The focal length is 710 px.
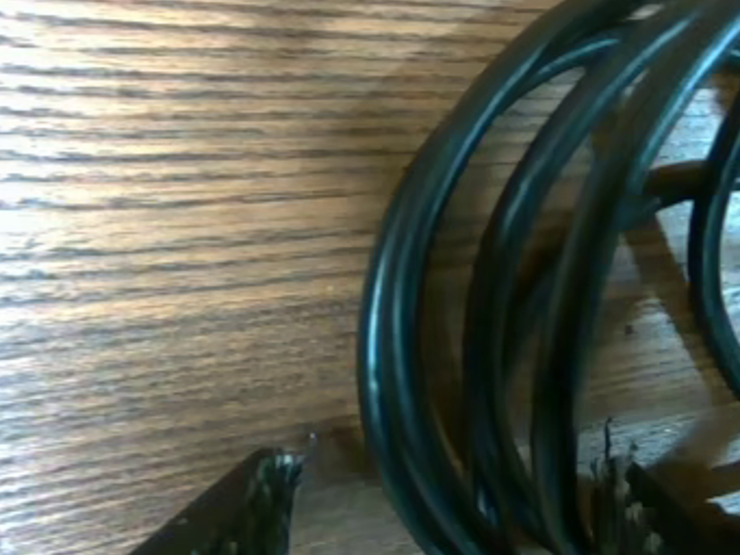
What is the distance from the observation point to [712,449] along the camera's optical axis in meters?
0.135

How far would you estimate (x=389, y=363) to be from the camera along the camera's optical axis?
0.321 feet

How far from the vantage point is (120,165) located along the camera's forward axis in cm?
9.5

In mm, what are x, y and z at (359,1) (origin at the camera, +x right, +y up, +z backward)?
(-1, 40, -99)

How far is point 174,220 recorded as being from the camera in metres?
0.098

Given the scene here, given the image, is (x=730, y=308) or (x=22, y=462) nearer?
(x=22, y=462)

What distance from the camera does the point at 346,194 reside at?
104 millimetres

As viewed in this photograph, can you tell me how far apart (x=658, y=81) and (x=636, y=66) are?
0.061 ft

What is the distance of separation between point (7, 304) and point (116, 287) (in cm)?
1.3

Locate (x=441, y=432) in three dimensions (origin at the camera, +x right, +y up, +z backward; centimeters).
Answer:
(1.2, -2.5, -11.5)

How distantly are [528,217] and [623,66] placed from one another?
0.025 m

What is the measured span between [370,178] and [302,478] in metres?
0.047

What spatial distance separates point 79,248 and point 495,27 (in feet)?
0.221

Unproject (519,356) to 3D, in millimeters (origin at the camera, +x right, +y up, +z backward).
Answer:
(25, -13, -116)

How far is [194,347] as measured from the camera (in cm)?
10.2

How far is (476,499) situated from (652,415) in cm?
4.1

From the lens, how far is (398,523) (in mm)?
118

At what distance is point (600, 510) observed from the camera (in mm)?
95

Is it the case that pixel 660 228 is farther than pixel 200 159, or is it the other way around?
pixel 660 228

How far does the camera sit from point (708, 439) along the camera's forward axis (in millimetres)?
134
